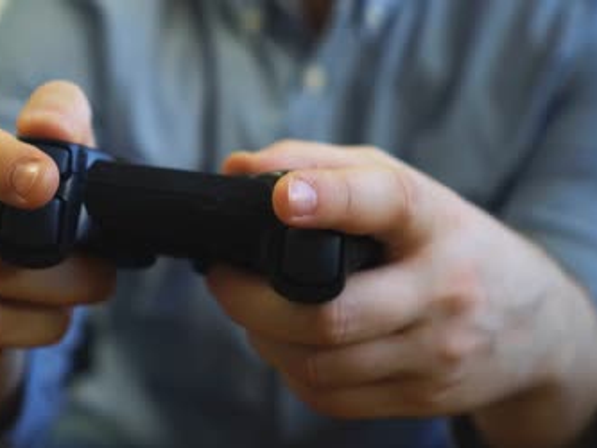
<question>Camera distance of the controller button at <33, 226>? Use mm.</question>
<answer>407 mm</answer>
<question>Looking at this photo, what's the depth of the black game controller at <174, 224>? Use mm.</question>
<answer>414 mm</answer>
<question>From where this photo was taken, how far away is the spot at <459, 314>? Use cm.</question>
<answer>44.9 cm</answer>
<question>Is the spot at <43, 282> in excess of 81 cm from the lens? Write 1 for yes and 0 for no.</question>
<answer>0</answer>
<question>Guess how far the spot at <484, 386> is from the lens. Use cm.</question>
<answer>47.3 cm</answer>
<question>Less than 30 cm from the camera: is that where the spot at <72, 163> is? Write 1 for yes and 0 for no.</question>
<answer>0</answer>
